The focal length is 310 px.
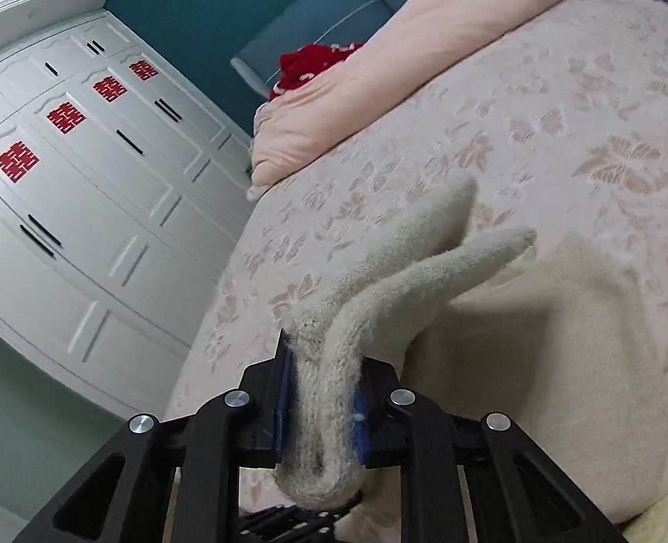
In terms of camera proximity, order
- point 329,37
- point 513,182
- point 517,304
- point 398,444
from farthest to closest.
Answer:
point 329,37 > point 513,182 > point 517,304 > point 398,444

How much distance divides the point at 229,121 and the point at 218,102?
0.174 m

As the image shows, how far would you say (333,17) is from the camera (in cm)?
135.1

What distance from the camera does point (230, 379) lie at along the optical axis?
0.570 m

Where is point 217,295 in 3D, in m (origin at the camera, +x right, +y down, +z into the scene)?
(-0.342, 0.073, 0.883)

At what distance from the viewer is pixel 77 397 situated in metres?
0.889

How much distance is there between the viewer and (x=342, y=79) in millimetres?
971

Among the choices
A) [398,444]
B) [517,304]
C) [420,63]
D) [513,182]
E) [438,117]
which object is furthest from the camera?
[420,63]

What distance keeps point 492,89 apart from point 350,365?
75.7 centimetres

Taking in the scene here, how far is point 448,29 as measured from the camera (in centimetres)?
76.7

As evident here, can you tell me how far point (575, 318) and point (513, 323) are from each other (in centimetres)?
6.8

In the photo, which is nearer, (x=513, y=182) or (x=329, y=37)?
(x=513, y=182)

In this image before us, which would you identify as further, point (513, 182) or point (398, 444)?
point (513, 182)

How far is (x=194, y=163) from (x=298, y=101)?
0.904m

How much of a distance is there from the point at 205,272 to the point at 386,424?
1.663 m

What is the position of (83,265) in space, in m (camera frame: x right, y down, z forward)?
(-1.084, -0.015, 1.051)

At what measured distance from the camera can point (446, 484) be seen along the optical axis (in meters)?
0.051

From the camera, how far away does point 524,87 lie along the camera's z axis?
49.9cm

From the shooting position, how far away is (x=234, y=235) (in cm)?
183.4

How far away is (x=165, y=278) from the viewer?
1388 mm

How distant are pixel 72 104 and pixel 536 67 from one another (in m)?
2.057

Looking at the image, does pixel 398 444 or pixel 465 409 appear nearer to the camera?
pixel 398 444

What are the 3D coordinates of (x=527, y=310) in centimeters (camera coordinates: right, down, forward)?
(19.6, 4.0, 27.4)
